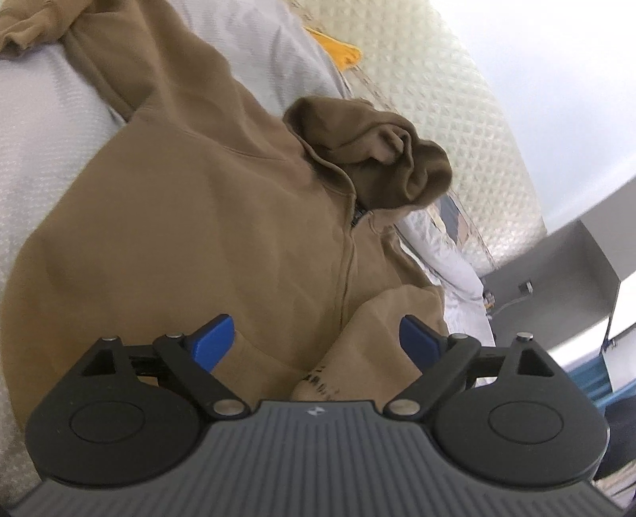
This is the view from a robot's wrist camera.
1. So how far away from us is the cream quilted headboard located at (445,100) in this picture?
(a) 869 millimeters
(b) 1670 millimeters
a
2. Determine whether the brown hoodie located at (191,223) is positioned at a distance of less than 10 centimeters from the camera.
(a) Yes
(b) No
b
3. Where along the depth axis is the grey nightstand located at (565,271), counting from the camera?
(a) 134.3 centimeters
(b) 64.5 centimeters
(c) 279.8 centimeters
a
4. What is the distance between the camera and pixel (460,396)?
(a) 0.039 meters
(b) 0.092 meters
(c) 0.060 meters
c
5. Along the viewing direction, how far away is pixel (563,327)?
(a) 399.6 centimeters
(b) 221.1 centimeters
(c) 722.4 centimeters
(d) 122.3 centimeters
d
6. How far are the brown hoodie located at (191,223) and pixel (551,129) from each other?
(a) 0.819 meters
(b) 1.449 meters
b
